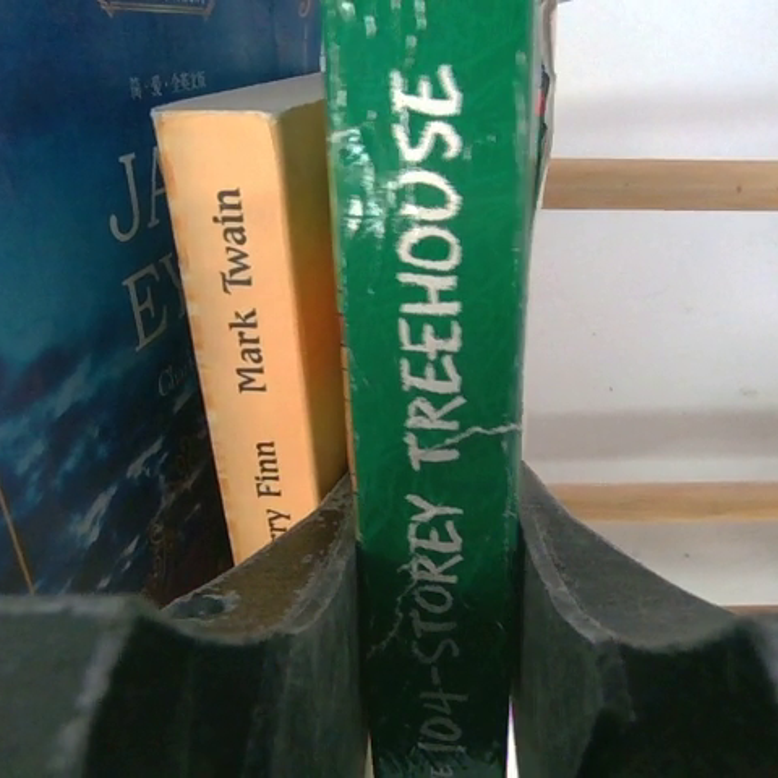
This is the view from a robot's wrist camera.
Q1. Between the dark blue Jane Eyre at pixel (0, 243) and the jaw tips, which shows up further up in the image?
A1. the dark blue Jane Eyre at pixel (0, 243)

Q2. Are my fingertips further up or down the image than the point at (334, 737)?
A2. up

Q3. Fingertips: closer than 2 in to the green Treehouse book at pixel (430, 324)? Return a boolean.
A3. false

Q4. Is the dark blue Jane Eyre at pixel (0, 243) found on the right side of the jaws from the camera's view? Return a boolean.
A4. false

